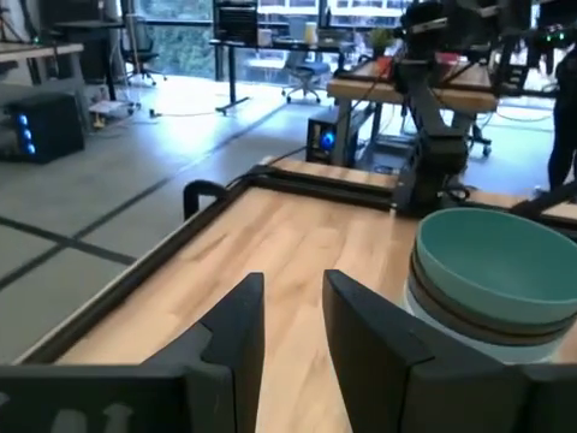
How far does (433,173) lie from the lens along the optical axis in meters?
0.738

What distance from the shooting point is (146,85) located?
5.583m

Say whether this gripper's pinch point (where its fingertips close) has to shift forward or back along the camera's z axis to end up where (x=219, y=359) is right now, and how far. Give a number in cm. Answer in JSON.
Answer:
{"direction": "back", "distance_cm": 5.1}

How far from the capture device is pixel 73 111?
3277 mm

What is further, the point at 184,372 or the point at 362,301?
the point at 362,301

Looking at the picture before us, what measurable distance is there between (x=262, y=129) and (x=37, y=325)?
301.0 cm

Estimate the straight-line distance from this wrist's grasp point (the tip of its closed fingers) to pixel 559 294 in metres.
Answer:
0.367

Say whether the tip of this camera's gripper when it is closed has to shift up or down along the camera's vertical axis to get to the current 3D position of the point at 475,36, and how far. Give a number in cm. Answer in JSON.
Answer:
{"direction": "up", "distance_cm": 23.6}

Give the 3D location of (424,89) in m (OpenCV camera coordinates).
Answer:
(0.280, -0.262, 0.831)

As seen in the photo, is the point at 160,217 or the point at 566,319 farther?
the point at 160,217

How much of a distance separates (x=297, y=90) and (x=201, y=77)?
54.66 inches

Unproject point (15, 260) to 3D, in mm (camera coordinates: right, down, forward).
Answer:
(-1461, 234, 1949)

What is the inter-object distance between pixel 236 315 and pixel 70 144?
385.5 centimetres

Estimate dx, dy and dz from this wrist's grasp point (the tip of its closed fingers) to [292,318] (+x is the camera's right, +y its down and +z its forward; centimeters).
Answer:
(0.4, 11.5, 40.8)

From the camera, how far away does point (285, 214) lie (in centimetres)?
76.9

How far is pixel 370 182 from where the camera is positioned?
915 millimetres

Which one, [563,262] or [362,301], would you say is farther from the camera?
[563,262]

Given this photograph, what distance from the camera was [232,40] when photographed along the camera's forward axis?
4.303 m

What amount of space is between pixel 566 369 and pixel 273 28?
4.803 metres

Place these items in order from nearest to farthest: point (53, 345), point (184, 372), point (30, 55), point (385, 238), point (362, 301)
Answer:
point (184, 372) → point (362, 301) → point (53, 345) → point (385, 238) → point (30, 55)

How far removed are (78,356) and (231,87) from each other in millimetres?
4805

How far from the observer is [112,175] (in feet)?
9.791

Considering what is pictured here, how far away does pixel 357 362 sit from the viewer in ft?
0.262

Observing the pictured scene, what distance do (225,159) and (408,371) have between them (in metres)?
3.361

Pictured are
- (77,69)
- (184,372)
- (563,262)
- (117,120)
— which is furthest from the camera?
(117,120)

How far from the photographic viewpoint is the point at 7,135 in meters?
3.209

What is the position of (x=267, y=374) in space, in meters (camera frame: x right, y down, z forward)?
(-0.024, 0.178, 0.435)
